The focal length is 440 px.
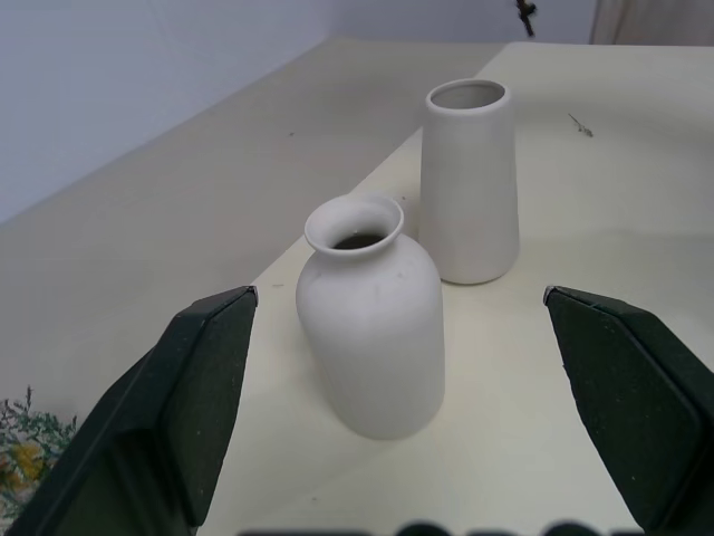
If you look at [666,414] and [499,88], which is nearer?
[666,414]

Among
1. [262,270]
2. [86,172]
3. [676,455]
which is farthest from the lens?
[86,172]

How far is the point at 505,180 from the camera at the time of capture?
0.982 ft

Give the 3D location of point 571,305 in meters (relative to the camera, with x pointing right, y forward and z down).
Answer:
(0.045, 0.093, 0.008)

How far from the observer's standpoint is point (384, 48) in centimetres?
82.7

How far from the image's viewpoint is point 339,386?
0.774 feet

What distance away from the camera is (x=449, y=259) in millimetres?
326

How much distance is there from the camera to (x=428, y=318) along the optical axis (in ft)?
0.729

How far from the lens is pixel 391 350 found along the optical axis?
212 millimetres

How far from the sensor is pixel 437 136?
276 mm

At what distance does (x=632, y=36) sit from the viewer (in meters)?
0.954

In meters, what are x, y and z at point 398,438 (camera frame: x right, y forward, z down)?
(0.025, 0.265, 0.102)

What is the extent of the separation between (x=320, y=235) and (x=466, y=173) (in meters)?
0.123

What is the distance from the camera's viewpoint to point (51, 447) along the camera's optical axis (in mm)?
249

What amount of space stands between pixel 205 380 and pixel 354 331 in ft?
0.437

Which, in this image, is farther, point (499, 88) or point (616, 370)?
point (499, 88)

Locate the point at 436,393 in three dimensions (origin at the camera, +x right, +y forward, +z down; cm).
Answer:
(4.8, 26.5, 7.5)

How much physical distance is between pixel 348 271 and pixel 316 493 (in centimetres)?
14.1

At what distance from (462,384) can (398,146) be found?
13.17 inches

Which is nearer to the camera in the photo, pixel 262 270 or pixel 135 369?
pixel 135 369

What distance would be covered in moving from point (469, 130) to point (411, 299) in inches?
4.77

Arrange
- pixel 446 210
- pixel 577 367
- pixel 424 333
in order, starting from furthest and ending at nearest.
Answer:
1. pixel 446 210
2. pixel 424 333
3. pixel 577 367

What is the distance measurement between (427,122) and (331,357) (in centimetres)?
16.0
